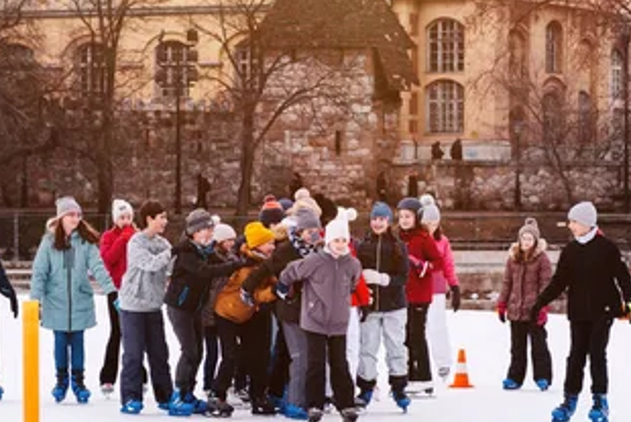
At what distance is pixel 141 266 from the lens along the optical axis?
21.0 m

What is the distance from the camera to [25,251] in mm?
65919

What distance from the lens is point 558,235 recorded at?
64.8 metres

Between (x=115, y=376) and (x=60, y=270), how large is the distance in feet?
4.11

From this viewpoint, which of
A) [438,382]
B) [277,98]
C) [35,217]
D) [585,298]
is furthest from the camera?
[277,98]

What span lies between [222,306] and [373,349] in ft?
4.94

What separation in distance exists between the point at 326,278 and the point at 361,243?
180 cm

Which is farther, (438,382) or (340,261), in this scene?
(438,382)

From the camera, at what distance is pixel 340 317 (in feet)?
64.7

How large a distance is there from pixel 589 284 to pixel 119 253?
4.68 m

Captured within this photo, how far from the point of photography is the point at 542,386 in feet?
76.4

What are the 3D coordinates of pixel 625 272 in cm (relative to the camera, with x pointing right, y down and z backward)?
(225, 44, -1982)

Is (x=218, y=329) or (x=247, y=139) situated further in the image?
(x=247, y=139)

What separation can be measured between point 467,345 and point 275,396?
937cm

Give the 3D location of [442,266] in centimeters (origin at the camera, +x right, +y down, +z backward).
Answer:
(107, 46, -2300)

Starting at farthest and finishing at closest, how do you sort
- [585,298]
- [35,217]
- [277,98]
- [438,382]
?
[277,98], [35,217], [438,382], [585,298]

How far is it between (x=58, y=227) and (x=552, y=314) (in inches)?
710

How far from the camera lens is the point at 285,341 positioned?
67.6ft

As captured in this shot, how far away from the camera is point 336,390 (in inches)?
774

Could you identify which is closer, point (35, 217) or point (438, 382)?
point (438, 382)

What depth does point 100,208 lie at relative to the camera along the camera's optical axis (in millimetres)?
71488

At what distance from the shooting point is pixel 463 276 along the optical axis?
5376 centimetres

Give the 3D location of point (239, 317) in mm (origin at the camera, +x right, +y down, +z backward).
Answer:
(-574, 795, -20560)
